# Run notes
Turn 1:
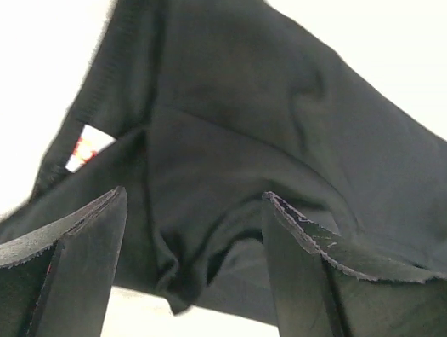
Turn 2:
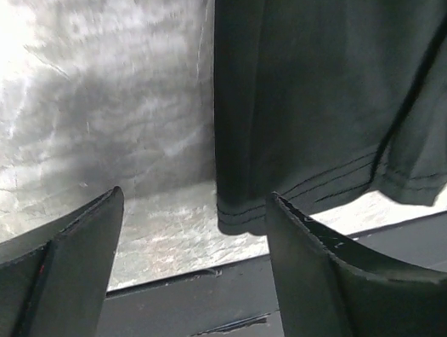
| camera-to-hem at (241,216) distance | 183 millimetres. |
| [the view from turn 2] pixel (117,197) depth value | 141 millimetres. |
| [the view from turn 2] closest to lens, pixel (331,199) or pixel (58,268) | Pixel (58,268). |
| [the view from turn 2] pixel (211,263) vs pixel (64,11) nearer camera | Pixel (64,11). |
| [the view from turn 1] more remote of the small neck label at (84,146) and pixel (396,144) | Pixel (396,144). |
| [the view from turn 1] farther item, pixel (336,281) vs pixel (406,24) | Pixel (406,24). |
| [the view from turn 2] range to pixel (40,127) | 118 millimetres. |
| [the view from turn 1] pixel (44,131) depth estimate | 174 millimetres. |
